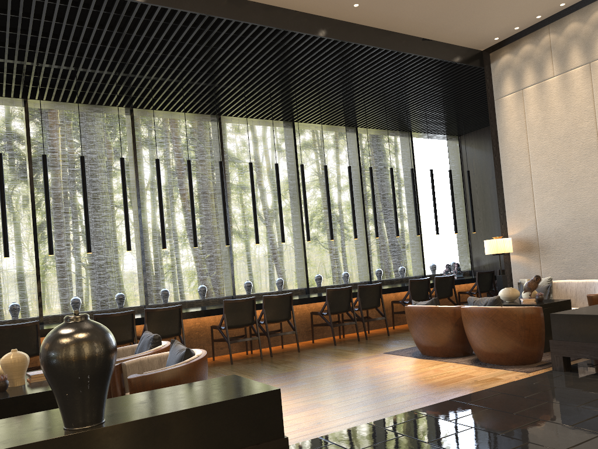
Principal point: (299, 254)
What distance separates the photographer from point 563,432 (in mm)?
3068

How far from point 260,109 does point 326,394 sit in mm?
5912

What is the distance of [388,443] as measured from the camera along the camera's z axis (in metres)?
3.15

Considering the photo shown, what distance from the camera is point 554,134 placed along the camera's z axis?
693 centimetres

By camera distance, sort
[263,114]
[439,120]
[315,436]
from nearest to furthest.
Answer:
1. [315,436]
2. [263,114]
3. [439,120]

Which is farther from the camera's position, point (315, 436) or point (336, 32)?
point (336, 32)

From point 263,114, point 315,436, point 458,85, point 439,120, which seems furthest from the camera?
point 439,120

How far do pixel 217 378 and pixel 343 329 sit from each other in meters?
5.32

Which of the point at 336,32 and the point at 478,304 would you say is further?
the point at 336,32

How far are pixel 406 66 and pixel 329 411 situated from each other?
5.45 m

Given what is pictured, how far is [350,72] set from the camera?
25.0 ft

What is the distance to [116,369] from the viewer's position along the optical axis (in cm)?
368

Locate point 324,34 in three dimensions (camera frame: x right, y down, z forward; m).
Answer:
(0.32, -2.69, 6.32)

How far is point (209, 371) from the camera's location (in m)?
6.23

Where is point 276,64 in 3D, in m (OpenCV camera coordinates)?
(-0.31, -2.59, 7.03)

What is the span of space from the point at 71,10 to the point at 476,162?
8.93m

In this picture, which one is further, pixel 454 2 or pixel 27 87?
pixel 27 87

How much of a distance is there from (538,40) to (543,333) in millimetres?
4298

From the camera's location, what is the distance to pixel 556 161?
22.7 ft

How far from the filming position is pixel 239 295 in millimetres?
9022

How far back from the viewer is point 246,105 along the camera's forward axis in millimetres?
8598

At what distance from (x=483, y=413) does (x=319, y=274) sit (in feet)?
21.1

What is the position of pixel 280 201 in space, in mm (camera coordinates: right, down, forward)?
(-290, -837, 8147)
